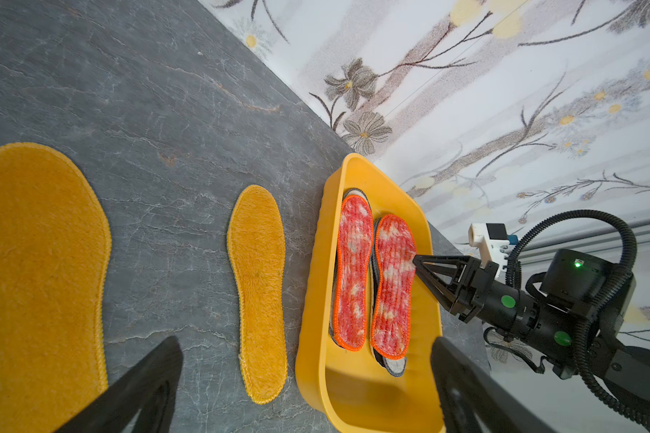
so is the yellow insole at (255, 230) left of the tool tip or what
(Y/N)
Y
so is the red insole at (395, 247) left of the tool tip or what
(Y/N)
N
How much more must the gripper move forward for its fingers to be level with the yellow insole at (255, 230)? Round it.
around 21 cm
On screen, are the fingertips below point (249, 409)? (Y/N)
N
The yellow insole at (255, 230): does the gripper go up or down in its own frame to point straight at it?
down
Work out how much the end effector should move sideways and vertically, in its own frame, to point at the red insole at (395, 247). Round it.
16 cm to the right and 16 cm down
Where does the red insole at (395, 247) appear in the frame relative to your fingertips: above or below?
above
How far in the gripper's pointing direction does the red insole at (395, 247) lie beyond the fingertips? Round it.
around 30 cm
